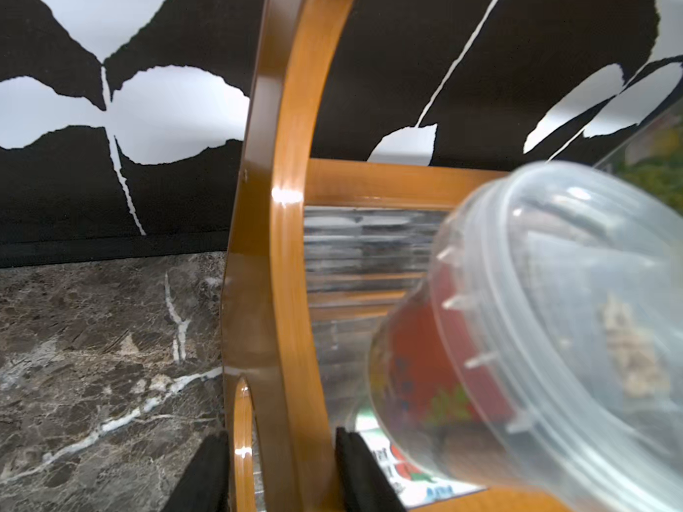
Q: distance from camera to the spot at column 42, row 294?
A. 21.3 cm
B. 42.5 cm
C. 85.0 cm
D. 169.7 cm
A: A.
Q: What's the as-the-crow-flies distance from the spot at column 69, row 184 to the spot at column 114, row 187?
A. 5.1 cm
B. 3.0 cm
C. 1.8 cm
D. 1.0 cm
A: B.
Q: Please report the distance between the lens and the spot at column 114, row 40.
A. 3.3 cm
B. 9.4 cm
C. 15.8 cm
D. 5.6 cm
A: C.
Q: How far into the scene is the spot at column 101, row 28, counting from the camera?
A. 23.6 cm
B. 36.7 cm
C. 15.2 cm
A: C.
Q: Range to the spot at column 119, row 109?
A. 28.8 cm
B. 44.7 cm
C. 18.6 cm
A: C.
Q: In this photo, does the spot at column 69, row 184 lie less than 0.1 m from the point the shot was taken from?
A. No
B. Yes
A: A.
